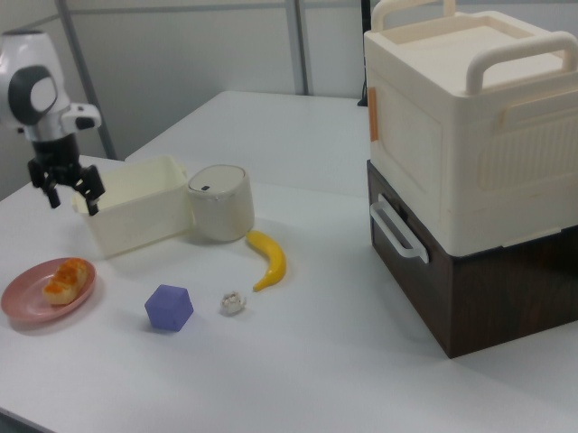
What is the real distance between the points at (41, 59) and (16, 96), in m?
0.100
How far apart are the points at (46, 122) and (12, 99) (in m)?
0.120
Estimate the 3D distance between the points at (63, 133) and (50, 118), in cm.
3.6
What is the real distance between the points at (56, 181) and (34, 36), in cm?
28.1
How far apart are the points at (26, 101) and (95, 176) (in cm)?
21.7
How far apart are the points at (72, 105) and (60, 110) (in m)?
0.049
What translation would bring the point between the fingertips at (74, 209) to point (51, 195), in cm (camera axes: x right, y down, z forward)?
-4.3, -2.9, -0.5
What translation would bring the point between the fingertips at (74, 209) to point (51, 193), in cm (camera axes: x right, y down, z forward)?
-4.3, -3.2, -0.8
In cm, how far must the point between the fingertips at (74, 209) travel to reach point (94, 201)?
6.2
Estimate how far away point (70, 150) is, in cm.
100.6
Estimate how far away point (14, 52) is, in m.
0.864
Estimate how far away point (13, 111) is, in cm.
83.7
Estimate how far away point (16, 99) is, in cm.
83.3
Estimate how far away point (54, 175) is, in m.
1.038
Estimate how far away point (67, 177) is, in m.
1.028
